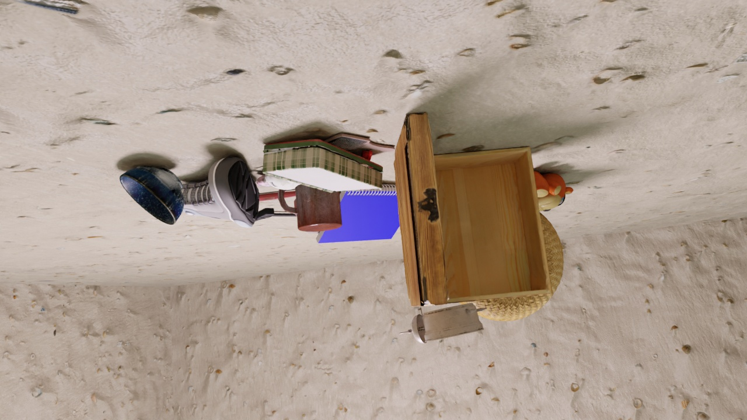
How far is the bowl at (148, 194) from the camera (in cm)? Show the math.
Edges: (127, 170), (179, 216)
Physical size parallel to the image plane ≈ 11.6 cm
Apparent size = sqrt((179 - 127)^2 + (216 - 170)^2) = 69 px
Focal length ≈ 540 px
Distance from the camera = focal length * physical size / apparent size = 540 * 11.6 / 69 = 90.8 cm
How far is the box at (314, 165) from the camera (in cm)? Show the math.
Edges: (263, 162), (382, 168)
Physical size parallel to the image plane ≈ 19.7 cm
Apparent size = sqrt((382 - 263)^2 + (168 - 162)^2) = 119 px
Distance from the camera = focal length * physical size / apparent size = 540 * 19.7 / 119 = 89.4 cm
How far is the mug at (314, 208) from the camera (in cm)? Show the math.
Edges: (278, 200), (340, 200)
Physical size parallel to the image plane ≈ 12.1 cm
Apparent size = 340 - 278 = 62 px
Distance from the camera = focal length * physical size / apparent size = 540 * 12.1 / 62 = 105.4 cm
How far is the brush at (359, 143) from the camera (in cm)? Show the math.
Edges: (325, 139), (394, 148)
Physical size parallel to the image plane ≈ 11.3 cm
Apparent size = sqrt((394 - 325)^2 + (148 - 139)^2) = 70 px
Distance from the camera = focal length * physical size / apparent size = 540 * 11.3 / 70 = 87.2 cm
